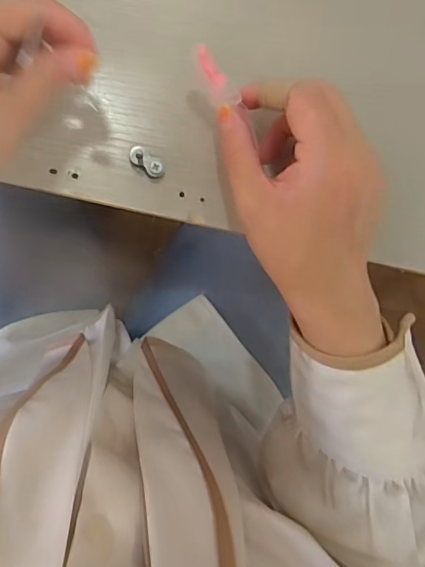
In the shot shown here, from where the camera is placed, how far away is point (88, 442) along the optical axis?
255 mm

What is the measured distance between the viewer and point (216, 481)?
0.288 meters

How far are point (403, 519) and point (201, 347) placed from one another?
0.682 ft

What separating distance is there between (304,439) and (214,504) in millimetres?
102

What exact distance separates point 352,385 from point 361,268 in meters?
0.064

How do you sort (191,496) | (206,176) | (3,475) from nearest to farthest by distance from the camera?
(3,475)
(191,496)
(206,176)

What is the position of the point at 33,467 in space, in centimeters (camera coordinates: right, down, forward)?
(-8.9, 8.4, 23.2)

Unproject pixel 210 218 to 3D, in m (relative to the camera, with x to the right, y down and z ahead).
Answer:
(-0.005, -0.045, 0.302)

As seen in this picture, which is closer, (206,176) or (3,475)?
(3,475)

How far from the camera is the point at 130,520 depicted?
0.241m

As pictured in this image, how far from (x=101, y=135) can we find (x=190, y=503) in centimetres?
20.7

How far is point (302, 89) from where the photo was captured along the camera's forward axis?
0.244 metres

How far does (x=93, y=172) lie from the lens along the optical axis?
0.285 m

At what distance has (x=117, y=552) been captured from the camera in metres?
0.229

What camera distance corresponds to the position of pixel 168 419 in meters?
0.321

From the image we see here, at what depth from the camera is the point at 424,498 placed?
32.9 cm

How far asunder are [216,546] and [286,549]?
0.134 ft

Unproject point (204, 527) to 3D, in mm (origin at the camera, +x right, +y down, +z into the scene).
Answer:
(-11, 107, 253)

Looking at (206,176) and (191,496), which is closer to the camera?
(191,496)

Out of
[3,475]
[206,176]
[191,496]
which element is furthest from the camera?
[206,176]

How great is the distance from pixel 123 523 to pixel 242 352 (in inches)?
10.90

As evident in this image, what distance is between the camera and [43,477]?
0.230m
